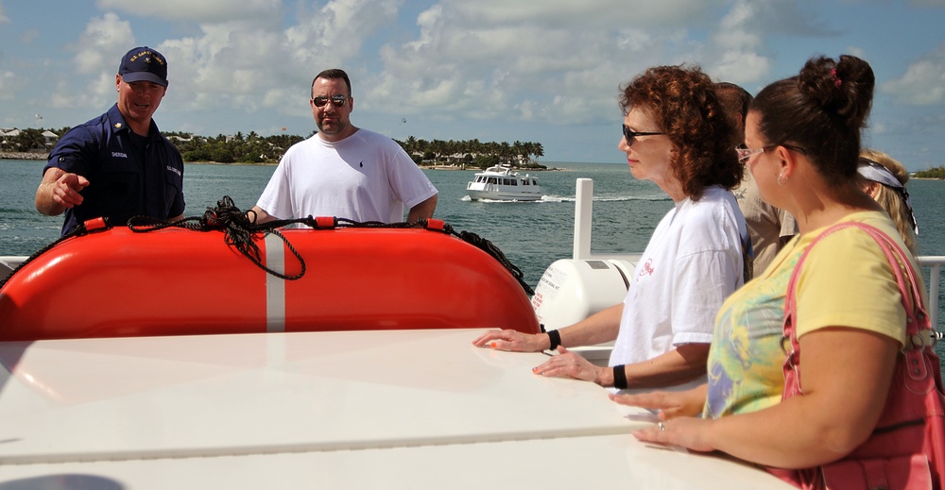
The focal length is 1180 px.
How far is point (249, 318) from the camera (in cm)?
344.9
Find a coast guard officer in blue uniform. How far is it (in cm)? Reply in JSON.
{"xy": [117, 156], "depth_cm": 410.5}
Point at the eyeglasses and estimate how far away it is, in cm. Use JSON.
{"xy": [754, 151], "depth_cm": 226.7}
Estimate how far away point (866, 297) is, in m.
2.021
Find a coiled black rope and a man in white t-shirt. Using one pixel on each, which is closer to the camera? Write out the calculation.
Coiled black rope: at (230, 228), depth ≈ 347.9 cm
Man in white t-shirt: at (345, 169), depth ≈ 448.8 cm
Compare the depths: 347.9 < 448.8
Closer: coiled black rope
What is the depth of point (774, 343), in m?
2.204
